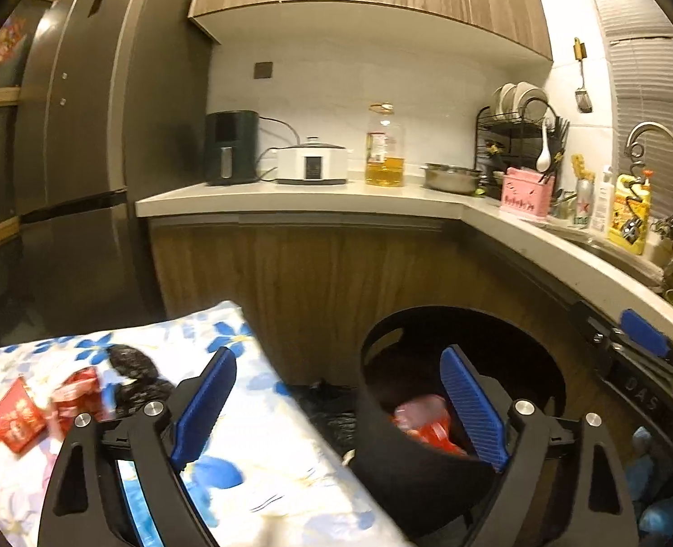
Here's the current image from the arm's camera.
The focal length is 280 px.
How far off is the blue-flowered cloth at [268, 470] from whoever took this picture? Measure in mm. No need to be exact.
201

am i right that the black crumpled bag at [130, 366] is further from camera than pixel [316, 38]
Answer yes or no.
No

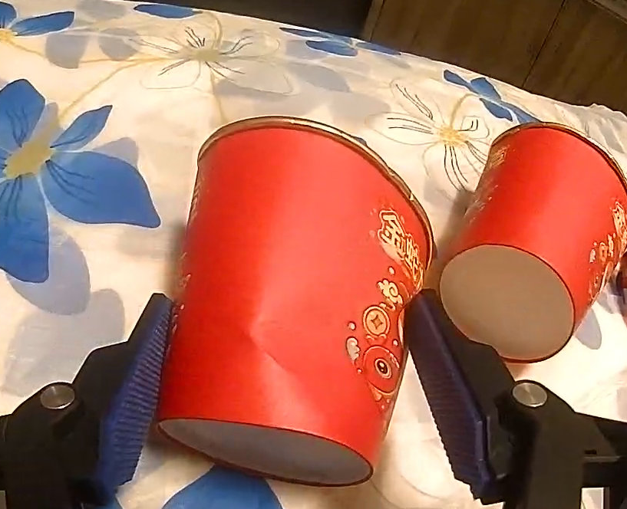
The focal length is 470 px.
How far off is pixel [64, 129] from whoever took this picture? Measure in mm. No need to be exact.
178

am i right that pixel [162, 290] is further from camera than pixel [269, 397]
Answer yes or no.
Yes

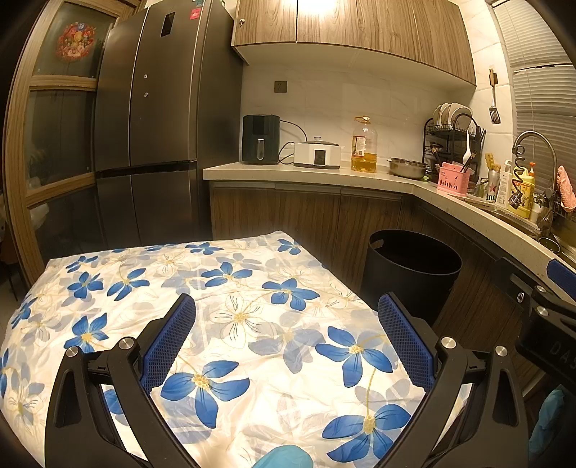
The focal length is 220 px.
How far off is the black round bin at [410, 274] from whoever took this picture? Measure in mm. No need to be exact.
337

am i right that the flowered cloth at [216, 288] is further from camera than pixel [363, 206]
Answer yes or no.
No

